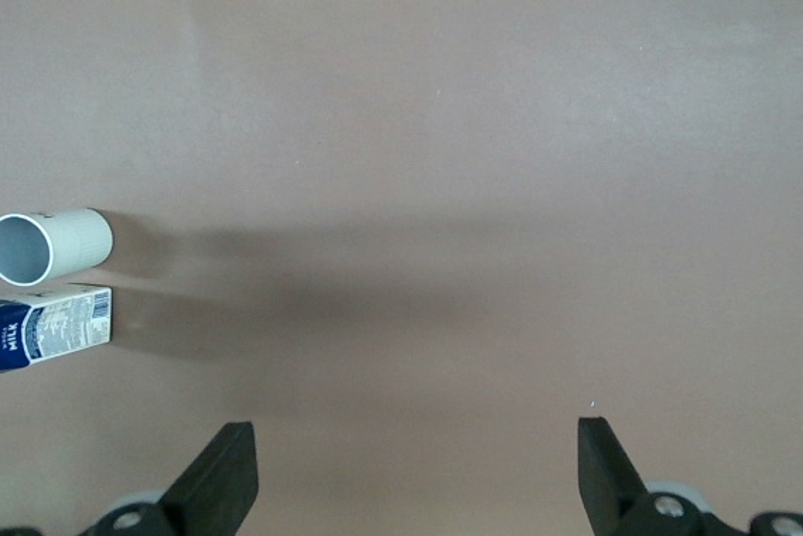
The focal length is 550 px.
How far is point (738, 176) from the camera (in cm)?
57.2
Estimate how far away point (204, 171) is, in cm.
66.8
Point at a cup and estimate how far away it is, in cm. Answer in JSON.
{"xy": [45, 246], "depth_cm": 63.4}
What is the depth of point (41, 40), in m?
0.68
